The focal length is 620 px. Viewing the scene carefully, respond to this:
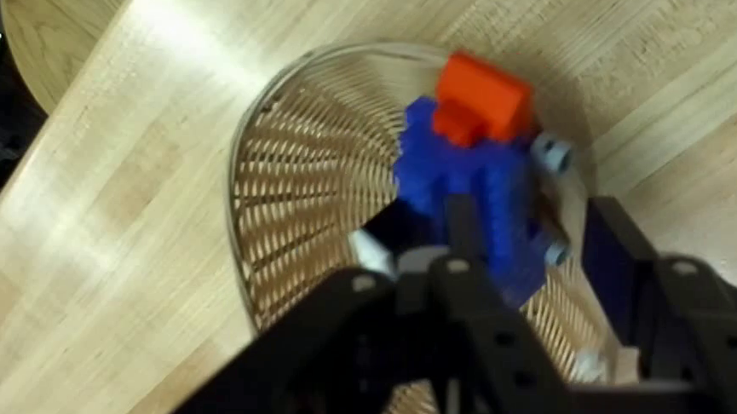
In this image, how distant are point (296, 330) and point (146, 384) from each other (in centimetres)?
37.6

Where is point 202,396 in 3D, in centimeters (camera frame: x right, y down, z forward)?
(-2.3, 2.7, 9.3)

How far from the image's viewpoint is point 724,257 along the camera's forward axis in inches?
10.09

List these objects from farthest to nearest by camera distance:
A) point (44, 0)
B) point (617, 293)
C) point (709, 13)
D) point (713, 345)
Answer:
point (44, 0)
point (709, 13)
point (617, 293)
point (713, 345)

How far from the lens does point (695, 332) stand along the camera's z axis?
9.5 centimetres

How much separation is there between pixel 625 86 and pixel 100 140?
286 mm

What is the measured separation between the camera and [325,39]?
0.29 m

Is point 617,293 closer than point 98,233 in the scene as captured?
Yes

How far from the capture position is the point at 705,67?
0.769ft

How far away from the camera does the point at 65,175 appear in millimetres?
392

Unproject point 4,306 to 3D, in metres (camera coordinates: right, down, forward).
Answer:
(-0.252, 0.068, 0.464)

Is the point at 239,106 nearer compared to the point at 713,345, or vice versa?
the point at 713,345

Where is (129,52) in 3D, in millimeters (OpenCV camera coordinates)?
(-126, -83, 339)

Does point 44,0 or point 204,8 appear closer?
point 204,8

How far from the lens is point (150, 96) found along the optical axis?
1.134 feet

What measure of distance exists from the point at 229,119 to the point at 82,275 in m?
0.17

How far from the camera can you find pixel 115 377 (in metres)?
0.45

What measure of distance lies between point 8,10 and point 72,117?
1.694 feet

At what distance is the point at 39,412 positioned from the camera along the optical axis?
50.0cm

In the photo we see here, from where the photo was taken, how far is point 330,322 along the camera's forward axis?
0.353 feet

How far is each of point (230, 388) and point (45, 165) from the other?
352 mm

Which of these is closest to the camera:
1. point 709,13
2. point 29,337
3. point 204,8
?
point 709,13

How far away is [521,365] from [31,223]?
407 mm
